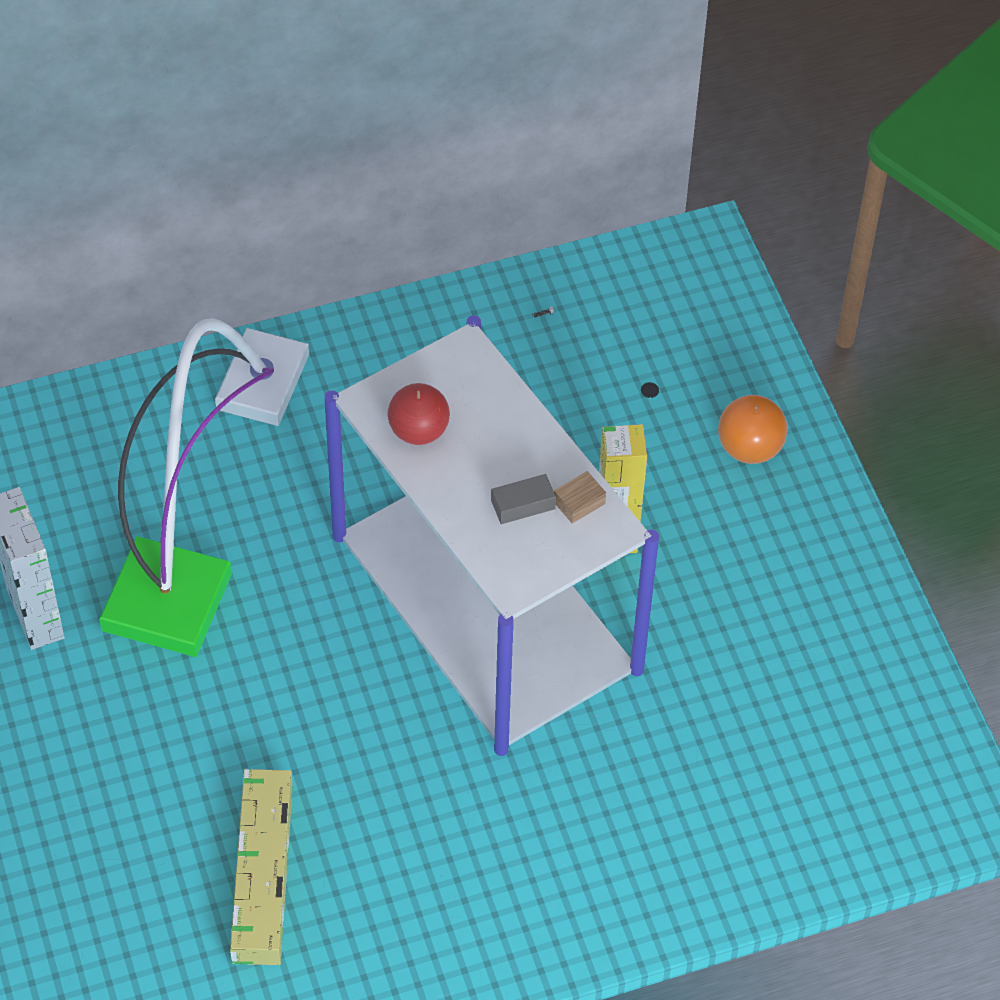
the block @ (x=523, y=499) z-depth	2.93 meters
the box @ (x=261, y=867) z-depth	2.99 meters
the spot at pixel (x=235, y=388) z-depth	3.34 meters
the spot at pixel (x=146, y=345) z-depth	3.65 meters
the spot at pixel (x=655, y=924) z-depth	3.00 meters
the spot at pixel (x=786, y=61) z-depth	4.73 meters
the block @ (x=523, y=499) distance from the box @ (x=261, y=867)	0.47 meters
